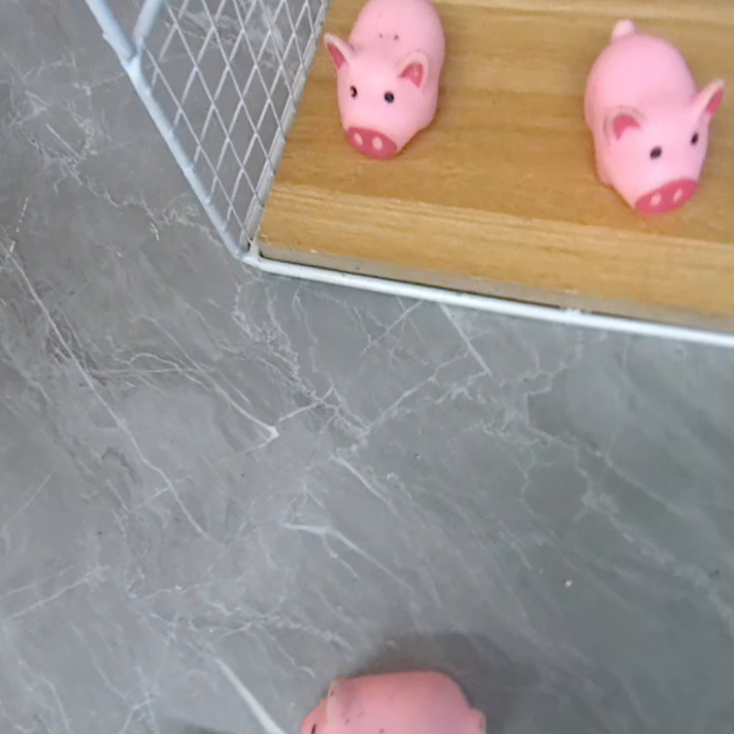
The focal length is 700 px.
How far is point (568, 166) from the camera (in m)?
0.218
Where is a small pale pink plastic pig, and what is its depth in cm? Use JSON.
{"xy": [652, 113], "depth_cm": 18.9}
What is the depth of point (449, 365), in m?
0.220
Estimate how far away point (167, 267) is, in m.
0.244
